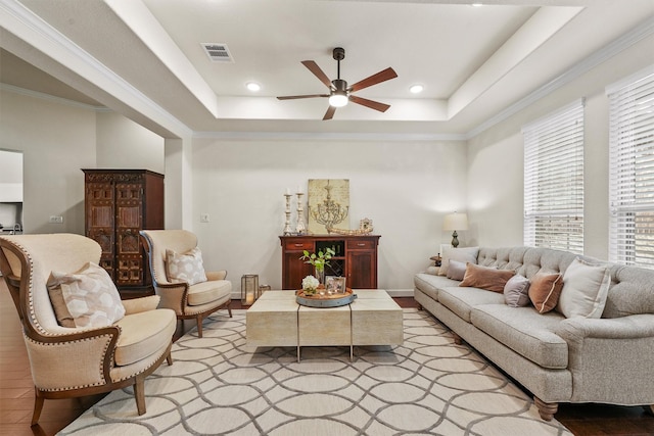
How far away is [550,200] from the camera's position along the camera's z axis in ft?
11.0

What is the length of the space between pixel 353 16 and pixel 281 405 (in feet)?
9.91

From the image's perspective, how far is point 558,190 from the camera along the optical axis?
323 cm

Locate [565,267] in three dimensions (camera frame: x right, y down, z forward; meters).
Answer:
(2.01, 0.41, 2.66)

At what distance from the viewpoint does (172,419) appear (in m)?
1.93

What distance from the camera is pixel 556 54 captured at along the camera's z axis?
2721 mm

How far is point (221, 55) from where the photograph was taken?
129 inches

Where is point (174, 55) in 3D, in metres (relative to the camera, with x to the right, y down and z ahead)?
(-1.46, -1.55, 3.02)

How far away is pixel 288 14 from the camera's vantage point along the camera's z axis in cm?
263

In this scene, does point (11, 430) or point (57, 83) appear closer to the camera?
point (11, 430)

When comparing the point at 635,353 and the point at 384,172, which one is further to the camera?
the point at 384,172

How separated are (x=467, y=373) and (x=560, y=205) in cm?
197

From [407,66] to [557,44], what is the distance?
1.41 meters

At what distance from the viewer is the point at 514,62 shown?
9.53ft

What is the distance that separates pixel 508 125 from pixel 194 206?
4.64 metres

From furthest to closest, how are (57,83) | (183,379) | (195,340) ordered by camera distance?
1. (57,83)
2. (195,340)
3. (183,379)

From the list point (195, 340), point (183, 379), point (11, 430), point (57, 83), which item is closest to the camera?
point (11, 430)

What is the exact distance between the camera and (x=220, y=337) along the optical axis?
3.29 m

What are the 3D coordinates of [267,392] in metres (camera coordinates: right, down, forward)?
(-0.42, 1.23, 2.22)

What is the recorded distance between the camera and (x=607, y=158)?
265cm

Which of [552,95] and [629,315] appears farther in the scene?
[552,95]

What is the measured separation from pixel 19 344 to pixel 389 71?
4355 millimetres

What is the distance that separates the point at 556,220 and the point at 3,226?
7894mm
